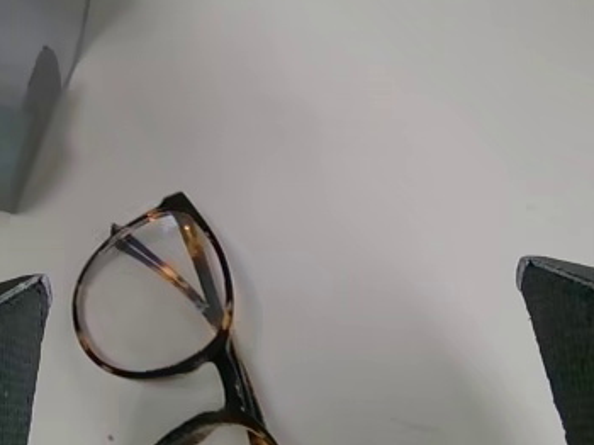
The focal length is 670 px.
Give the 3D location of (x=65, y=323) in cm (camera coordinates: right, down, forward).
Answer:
(-6.5, 2.8, 18.2)

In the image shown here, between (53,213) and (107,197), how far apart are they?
0.019 metres

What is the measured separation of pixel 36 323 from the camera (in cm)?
9.2

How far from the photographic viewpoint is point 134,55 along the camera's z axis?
0.256 m

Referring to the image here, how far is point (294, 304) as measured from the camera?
8.35 inches

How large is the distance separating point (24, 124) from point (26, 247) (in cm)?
3.6

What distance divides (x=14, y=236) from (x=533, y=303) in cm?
14.8

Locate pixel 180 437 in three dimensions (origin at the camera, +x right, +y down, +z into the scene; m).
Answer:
(-0.031, 0.057, 0.174)

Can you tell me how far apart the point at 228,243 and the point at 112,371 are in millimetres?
59

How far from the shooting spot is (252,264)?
0.217m

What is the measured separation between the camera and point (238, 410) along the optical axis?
18.5cm

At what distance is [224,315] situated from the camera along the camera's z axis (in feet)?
0.661

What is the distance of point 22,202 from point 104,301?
0.042 metres

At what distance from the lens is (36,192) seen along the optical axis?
204mm

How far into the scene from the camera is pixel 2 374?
0.078 metres

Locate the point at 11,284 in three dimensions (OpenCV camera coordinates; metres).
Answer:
(-0.039, 0.008, 0.087)

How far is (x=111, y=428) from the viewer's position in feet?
0.554
